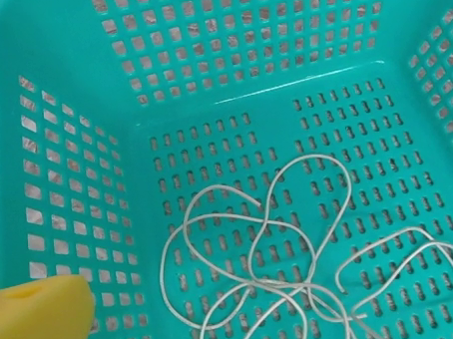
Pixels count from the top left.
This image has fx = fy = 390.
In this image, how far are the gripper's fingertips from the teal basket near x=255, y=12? 17.7 centimetres
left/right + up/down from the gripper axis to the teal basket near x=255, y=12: 1.7 centimetres to the left; 4.7 centimetres up
